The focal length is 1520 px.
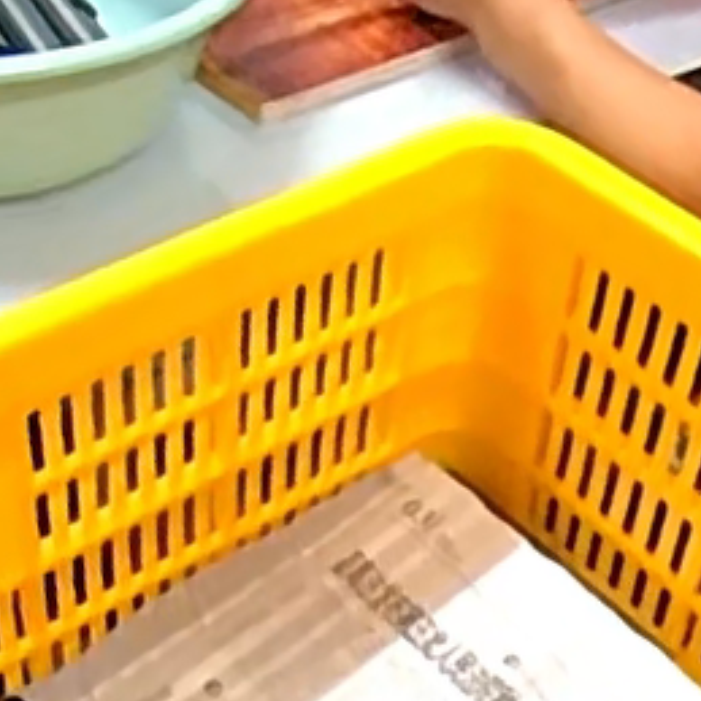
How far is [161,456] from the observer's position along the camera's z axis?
2.039 feet

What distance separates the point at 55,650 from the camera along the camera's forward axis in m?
0.636

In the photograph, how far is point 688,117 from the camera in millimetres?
705

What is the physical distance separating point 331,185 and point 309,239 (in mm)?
23

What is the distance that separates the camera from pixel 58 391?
55.2cm

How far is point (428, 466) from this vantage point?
2.411ft

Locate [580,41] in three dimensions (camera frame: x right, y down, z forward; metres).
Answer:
(0.115, -0.154, 0.761)

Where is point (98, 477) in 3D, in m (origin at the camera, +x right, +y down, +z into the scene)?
(-0.100, 0.051, 0.601)

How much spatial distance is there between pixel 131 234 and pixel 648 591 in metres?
0.296

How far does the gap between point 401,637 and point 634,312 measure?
17.5 centimetres

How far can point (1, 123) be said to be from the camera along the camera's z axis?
2.177 feet

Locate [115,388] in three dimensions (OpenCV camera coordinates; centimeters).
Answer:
(-9.0, 1.4, 57.7)

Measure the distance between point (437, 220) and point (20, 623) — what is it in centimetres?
23.9

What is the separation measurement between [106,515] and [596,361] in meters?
0.219

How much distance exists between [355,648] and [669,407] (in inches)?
6.77

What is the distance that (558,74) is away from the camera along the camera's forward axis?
29.01 inches

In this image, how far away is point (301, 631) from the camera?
671 mm

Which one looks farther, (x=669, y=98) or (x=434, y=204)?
(x=669, y=98)

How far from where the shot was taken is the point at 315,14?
2.868 ft
